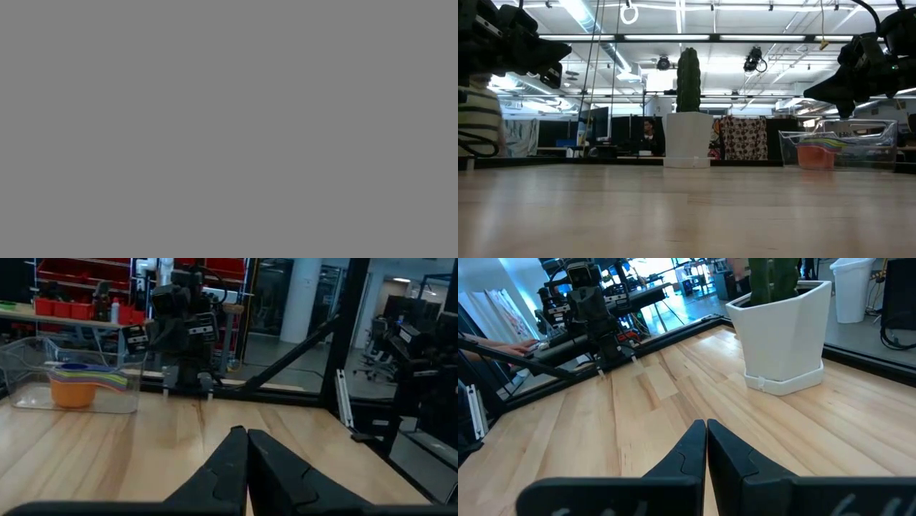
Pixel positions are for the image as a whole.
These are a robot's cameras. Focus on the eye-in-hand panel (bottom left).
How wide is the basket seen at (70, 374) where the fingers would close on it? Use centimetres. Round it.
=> Around 12 cm across.
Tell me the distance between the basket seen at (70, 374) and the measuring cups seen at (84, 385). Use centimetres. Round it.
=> Straight line: 3 cm.
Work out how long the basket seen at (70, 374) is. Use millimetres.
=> 248 mm, roughly.
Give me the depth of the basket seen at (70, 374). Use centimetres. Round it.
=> I'd say 58 cm.
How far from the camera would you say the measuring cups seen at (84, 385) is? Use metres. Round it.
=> I'd say 0.60 m.
